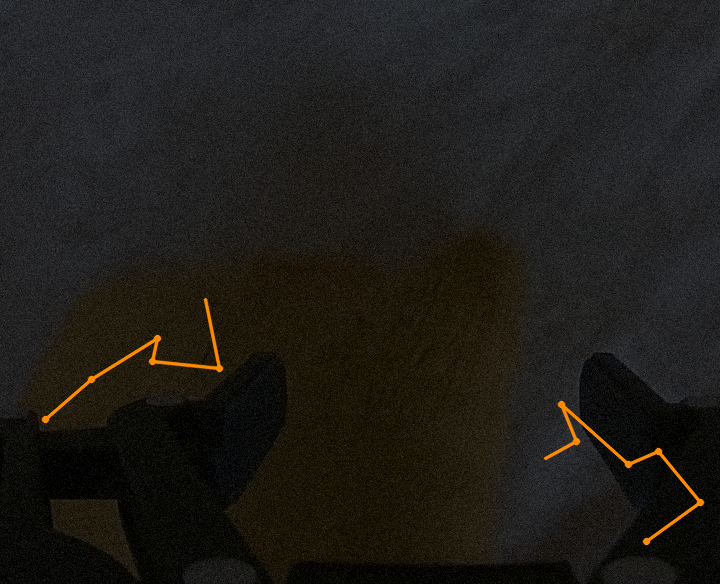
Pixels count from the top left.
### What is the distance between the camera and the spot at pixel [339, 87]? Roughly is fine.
Approximately 356 millimetres

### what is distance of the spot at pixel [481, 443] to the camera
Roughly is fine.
Approximately 186 millimetres

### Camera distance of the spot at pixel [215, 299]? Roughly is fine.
Approximately 283 millimetres

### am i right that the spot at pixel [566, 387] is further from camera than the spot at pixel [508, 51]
No

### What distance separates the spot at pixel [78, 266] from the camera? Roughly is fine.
Approximately 359 millimetres

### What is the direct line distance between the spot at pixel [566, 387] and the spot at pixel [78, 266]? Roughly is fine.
Approximately 267 millimetres

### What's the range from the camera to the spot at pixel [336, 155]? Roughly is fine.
Approximately 320 millimetres

